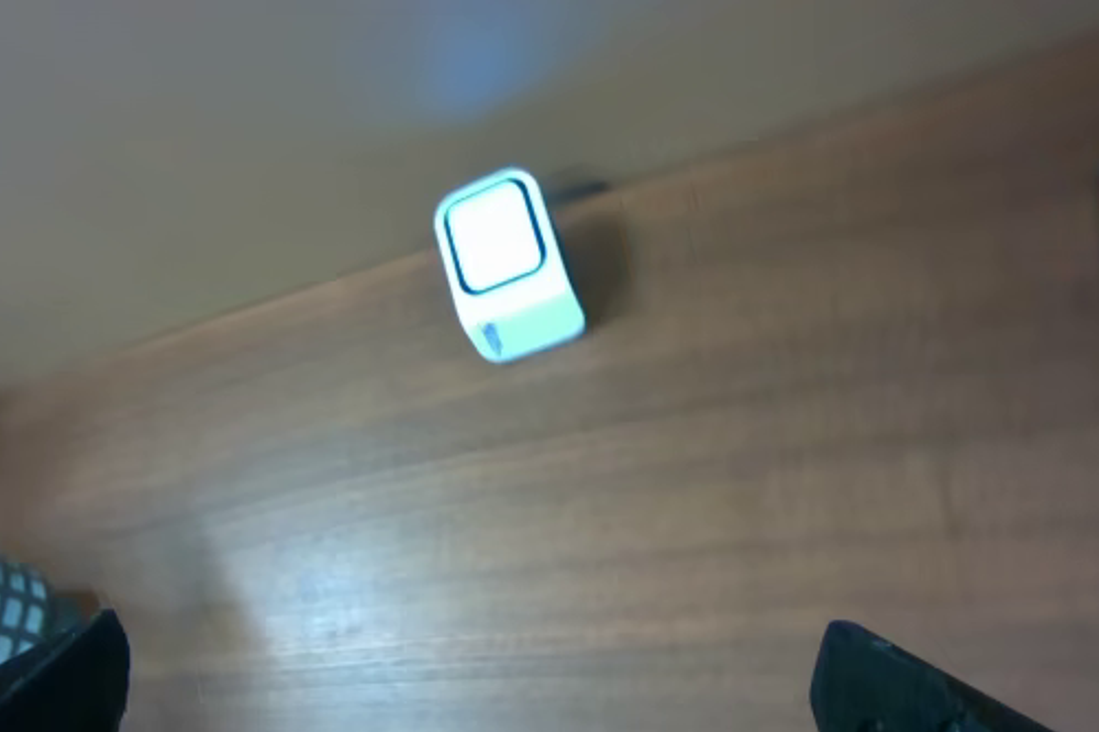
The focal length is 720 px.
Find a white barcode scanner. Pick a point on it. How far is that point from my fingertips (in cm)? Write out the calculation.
Where the fingertips would meet: pixel (468, 655), depth ≈ 9.5 cm
White barcode scanner: pixel (508, 282), depth ≈ 54.3 cm
Forward = object depth − fingertip depth = 54.3 − 9.5 = 44.8 cm
Right of the fingertips ≈ 3.0 cm
Down from the fingertips ≈ -11.9 cm
Distance = √(forward² + right² + down²) = √(44.8² + 3.0² + (-11.9)²) = 46.5 cm
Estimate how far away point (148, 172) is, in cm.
61.9
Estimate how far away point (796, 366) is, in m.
0.482
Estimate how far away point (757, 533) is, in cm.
44.3
